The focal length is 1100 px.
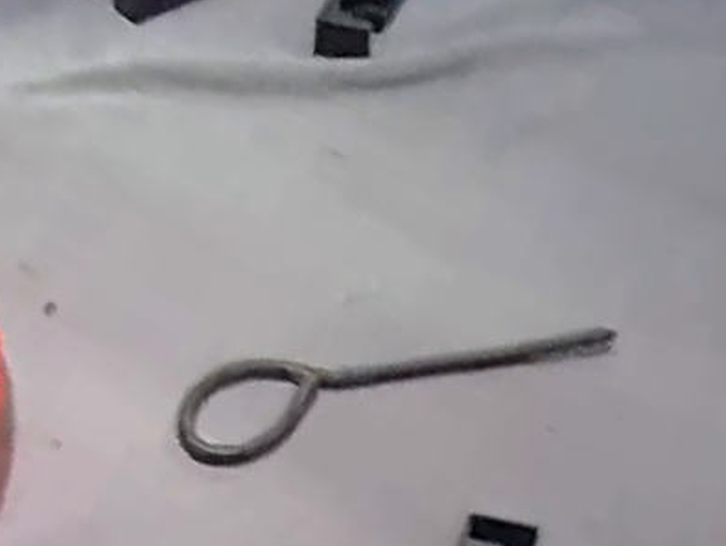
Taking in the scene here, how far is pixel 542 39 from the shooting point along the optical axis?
0.609 metres

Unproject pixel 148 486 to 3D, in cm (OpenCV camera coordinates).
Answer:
(-7.7, 7.6, 39.0)

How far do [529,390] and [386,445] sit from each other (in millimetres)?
63

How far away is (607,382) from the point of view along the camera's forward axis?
446mm

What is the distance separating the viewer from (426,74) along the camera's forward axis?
57.6 cm

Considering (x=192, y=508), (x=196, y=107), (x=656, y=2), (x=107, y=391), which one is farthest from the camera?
(x=656, y=2)

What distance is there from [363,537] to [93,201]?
0.210 metres

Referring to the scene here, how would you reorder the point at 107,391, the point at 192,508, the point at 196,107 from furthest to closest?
the point at 196,107
the point at 107,391
the point at 192,508

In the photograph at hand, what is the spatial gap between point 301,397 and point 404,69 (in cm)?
22.4

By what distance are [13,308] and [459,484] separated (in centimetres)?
19.5

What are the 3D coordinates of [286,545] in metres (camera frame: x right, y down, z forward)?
(-0.026, 0.093, 0.376)

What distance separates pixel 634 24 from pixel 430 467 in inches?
13.12

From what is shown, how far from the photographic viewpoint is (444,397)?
0.428 metres

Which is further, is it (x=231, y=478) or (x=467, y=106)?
(x=467, y=106)

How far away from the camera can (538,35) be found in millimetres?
610

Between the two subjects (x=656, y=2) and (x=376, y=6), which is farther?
(x=656, y=2)

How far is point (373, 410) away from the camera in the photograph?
422 mm

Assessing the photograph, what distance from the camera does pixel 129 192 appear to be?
506 mm

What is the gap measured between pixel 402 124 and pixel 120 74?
0.147 m

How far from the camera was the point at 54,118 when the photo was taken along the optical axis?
20.69 inches

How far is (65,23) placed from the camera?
60.3cm

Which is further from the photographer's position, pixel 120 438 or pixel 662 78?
pixel 662 78

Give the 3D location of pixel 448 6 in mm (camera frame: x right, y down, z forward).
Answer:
(48, -151, 626)
